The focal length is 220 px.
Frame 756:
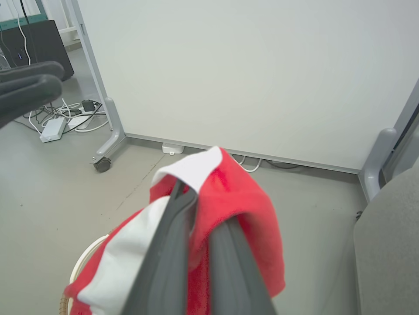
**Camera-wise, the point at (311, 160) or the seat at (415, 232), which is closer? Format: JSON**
{"value": "seat at (415, 232)"}

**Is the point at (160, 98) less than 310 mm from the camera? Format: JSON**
{"value": false}

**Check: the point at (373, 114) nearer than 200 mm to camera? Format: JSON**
{"value": false}

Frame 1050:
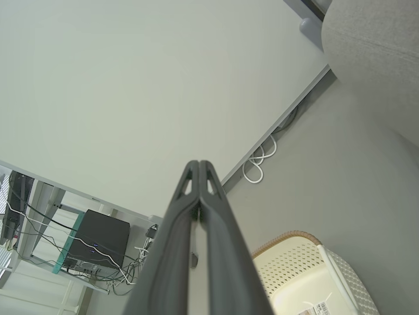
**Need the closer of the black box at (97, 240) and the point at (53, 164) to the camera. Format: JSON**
{"value": "point at (53, 164)"}

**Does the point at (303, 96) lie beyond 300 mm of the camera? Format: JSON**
{"value": true}

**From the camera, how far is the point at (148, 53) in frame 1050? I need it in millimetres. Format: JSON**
{"value_mm": 612}

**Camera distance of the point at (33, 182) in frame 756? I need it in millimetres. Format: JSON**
{"value_mm": 832}

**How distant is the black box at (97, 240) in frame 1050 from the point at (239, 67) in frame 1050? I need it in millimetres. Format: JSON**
{"value_mm": 1986}

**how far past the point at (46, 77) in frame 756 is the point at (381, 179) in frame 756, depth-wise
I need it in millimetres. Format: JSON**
{"value_mm": 577}

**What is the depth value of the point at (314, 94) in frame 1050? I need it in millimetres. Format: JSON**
{"value_mm": 794}

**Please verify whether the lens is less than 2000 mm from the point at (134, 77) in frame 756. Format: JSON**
{"value": true}

